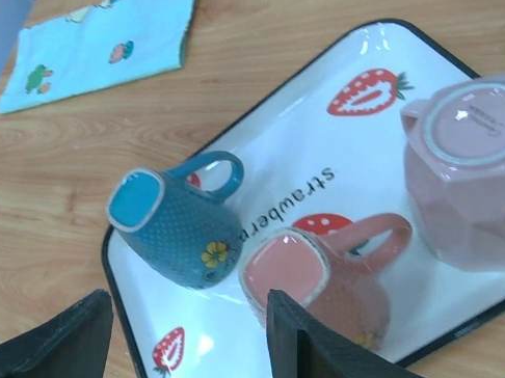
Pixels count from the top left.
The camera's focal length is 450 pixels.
With pixel x growing to the right, is the pale pink faceted mug seen at (486, 146)'s x-coordinate larger or smaller than the gripper's in the camera image?
Larger.
Swinging the camera right or left: which one points it more away from the blue dotted mug seen at (171, 219)?
Right.
Dragging a cursor across the photo from the right edge to the left edge, which would it pass first, the blue dotted mug seen at (171, 219) or the pale pink faceted mug seen at (486, 146)?
The pale pink faceted mug.
If a point cloud filter discards everything beyond a cutoff distance, which of the blue dotted mug seen at (171, 219) or the pale pink faceted mug seen at (486, 146) could survive while the other is cut?
The pale pink faceted mug.
A gripper starting at the camera moves straight at a fixed speed. Which of the blue dotted mug seen at (171, 219) or the pale pink faceted mug seen at (486, 146) takes more time to reach?
The blue dotted mug.
